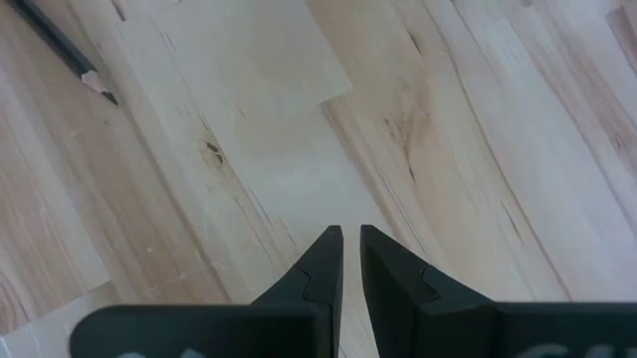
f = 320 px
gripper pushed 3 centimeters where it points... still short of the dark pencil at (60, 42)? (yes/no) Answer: Yes.
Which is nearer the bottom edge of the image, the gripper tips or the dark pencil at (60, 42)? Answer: The gripper tips.
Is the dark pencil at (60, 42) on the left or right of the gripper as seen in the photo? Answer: Left.
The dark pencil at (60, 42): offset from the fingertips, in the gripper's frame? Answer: 11.9 centimeters left, then 6.3 centimeters up, then 5.0 centimeters forward.
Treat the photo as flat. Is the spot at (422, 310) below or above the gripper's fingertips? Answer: Below.
